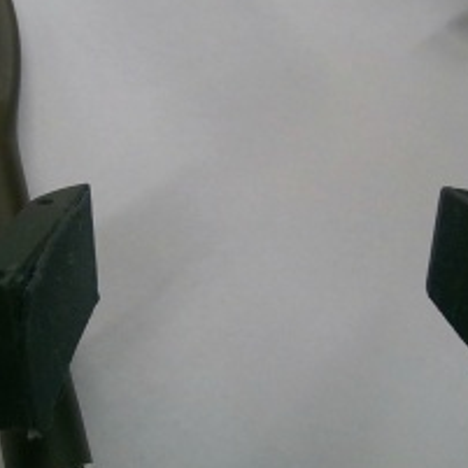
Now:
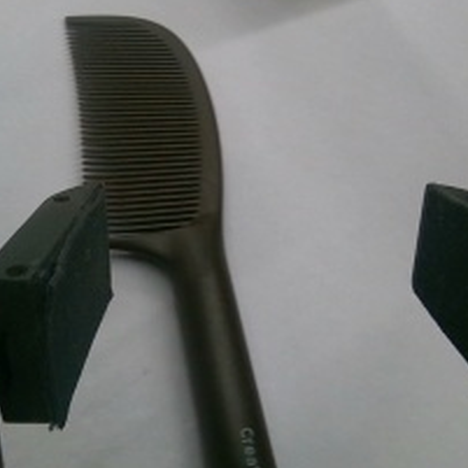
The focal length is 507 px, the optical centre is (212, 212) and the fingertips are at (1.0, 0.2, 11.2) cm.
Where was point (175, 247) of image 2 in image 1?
out of view
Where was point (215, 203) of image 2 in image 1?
[9, 94]
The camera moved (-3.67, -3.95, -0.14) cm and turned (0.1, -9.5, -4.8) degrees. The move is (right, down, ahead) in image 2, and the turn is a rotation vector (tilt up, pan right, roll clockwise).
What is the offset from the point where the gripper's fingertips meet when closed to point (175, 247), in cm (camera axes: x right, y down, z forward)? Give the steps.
In image 1: out of view, so can't triangulate
Estimated depth ≈ 16.5 cm
Right of the camera = (x − centre x) × depth ÷ focal length = (175 − 212) × 16.5 ÷ 507 = -1.2 cm
Down from the camera = (y − centre y) × depth ÷ focal length = (247 − 212) × 16.5 ÷ 507 = 1.1 cm
From the fingertips = (right, down, depth) − fingertips = (-1.2, 1.1, 16.5) − (1.0, 0.2, 11.2) = (-2.2, 0.9, 5.3) cm
Is that point where the fingertips would close? no
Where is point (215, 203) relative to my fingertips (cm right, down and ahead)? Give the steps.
In image 1: (9, 94)
Lens distortion: small
Without the rotation = (9, 94) rotated by (-0.1, 9.5, 4.8) degrees = (111, 88)
Disparity in y = 88 − 203 = -115 px
Pixels from centre = 88 − 212 = -124 px
Depth = (focal length × move down − pixels from centre × move ahead) ÷ disparity = (507 × (-3.95) − (-124) × (-0.14)) ÷ (-115) = (-2002.65 − 17.36) ÷ (-115) = -2020.01 ÷ (-115) = 17.6 cm
Right of the camera = (x − centre x) × depth ÷ focal length = (215 − 212) × 17.6 ÷ 507 = 0.1 cm
Down from the camera = (y − centre y) × depth ÷ focal length = (203 − 212) × 17.6 ÷ 507 = -0.3 cm
From the fingertips = (right, down, depth) − fingertips = (0.1, -0.3, 17.6) − (1.0, 0.2, 11.2) = (-0.9, -0.5, 6.4) cm
Is that point where the fingertips would close? no
